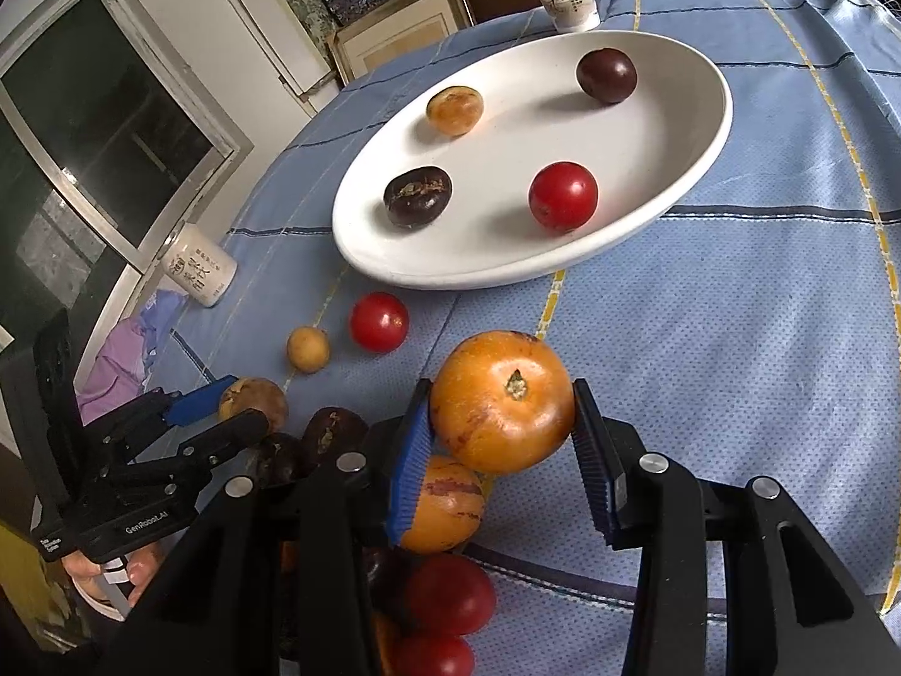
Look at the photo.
When the white plate at x=647, y=147 is moved to the brown potato-like fruit at x=454, y=110, does it go right or left in the photo? Answer: left
Is the width of the glossy red tomato at x=563, y=190 larger than 1.6 cm? Reply YES or NO. Answer: YES
depth relative to the camera, the brown potato-like fruit at x=454, y=110 vs the glossy red tomato at x=563, y=190: farther or closer? Answer: farther
